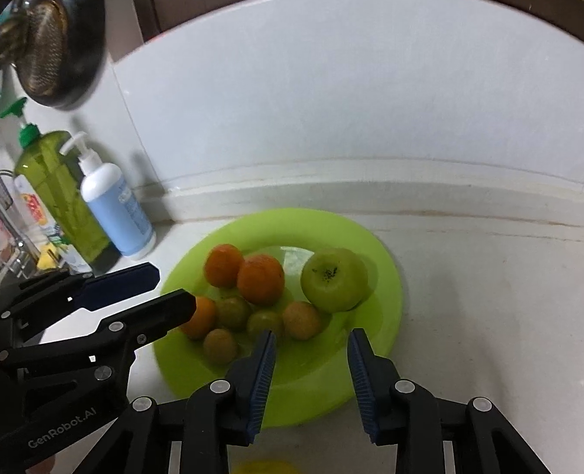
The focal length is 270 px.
For this image, determine the depth of the pale counter near <503, 313>.
A) 118mm
B) 170mm
C) 82mm
-> B)
Say how far the soap bottle near <115, 209> is from the surface at <468, 75>.
A) 137mm
B) 401mm
C) 235mm
-> B)
Depth check: which is nearer the camera, the soap bottle near <115, 209> or the green apple near <335, 279>?
A) the soap bottle
B) the green apple
-> B)
how far apart the green apple near <335, 279> and the pale counter near <503, 313>
A) 79mm
B) 155mm
-> B)
